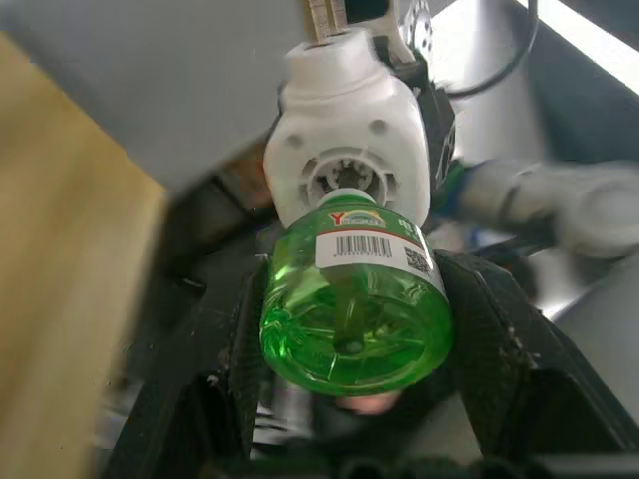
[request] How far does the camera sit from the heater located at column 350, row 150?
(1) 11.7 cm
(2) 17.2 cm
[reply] 1
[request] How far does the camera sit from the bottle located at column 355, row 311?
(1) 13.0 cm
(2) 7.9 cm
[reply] 2
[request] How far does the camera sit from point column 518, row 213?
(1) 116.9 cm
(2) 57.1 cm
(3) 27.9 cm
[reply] 3
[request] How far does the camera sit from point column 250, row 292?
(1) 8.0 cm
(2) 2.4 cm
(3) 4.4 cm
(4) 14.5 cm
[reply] 1
